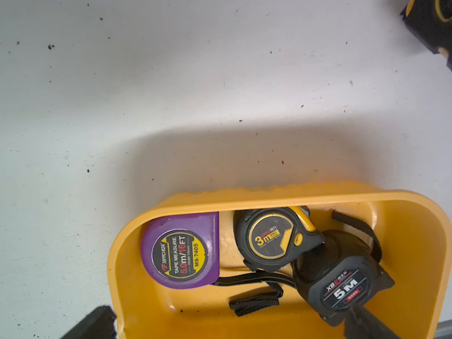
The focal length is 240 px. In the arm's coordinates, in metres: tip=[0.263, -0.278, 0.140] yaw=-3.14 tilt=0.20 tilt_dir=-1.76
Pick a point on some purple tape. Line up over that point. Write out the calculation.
Purple tape: pixel (181, 255)
Where the gripper would land: (225, 199)
Offset right in the picture ≈ -0.036 m
Offset up in the picture ≈ -0.033 m
Picture right, in the arm's axes = (cos(yaw), sin(yaw)) = (cos(-3.14), sin(-3.14)) = (-1.000, -0.002)
Picture up, in the arm's axes = (-sin(yaw), cos(yaw)) = (0.002, -1.000)
Move = offset right × picture right + offset up × picture up = -0.036 × (-1.000, -0.002) + (-0.033) × (0.002, -1.000) = (0.036, 0.033) m
New position = tip + move = (0.263, -0.278) + (0.036, 0.033) = (0.299, -0.245) m
Length of the move = √(0.036² + 0.033²) = 0.049 m
Lined up to begin with (within 0.02 m)? 0.049 ≥ 0.02, so no
